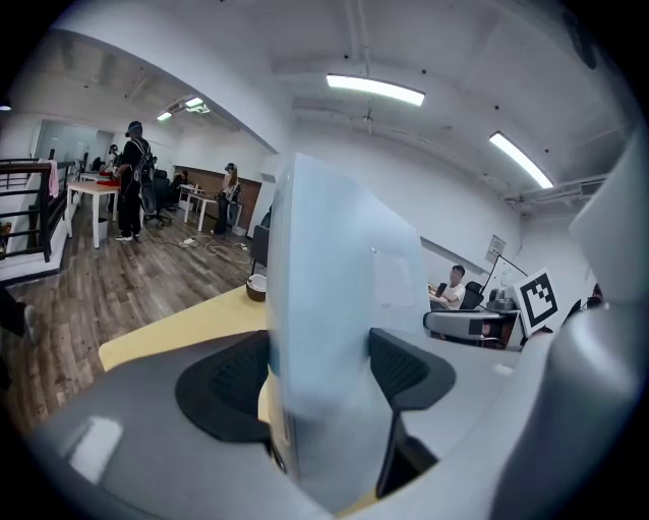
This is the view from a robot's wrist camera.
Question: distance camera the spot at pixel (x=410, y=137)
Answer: 234.5 cm

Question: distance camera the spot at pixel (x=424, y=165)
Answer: 259.6 cm

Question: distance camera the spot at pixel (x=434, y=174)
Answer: 258.2 cm

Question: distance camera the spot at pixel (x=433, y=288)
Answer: 197.6 cm

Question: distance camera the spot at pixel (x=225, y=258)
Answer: 237.4 cm

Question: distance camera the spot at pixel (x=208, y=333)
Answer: 33.4 cm

